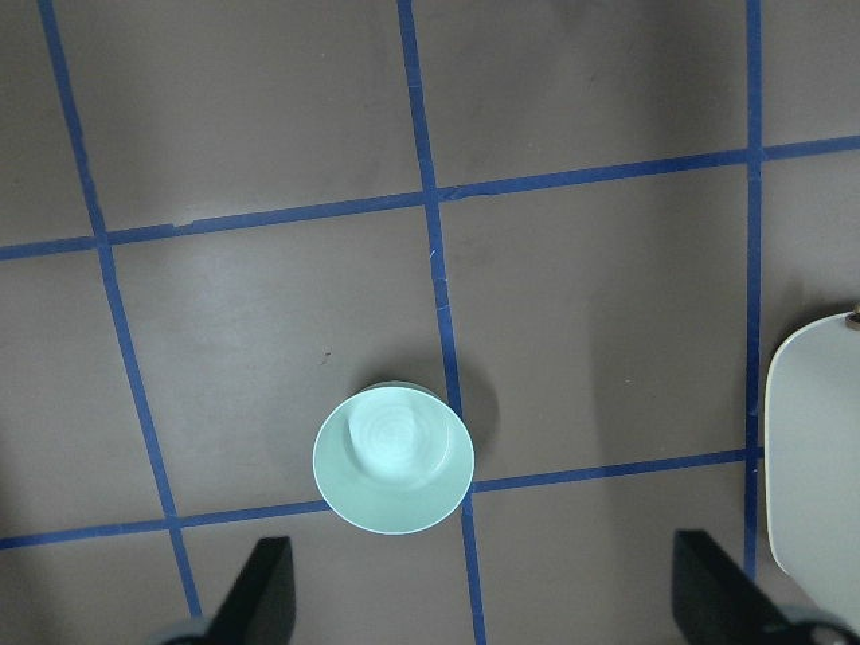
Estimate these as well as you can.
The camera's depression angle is 76 degrees.
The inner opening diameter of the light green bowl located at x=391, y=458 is 11.0 cm.
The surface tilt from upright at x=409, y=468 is 86 degrees.
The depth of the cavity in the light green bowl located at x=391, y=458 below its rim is 4.2 cm.
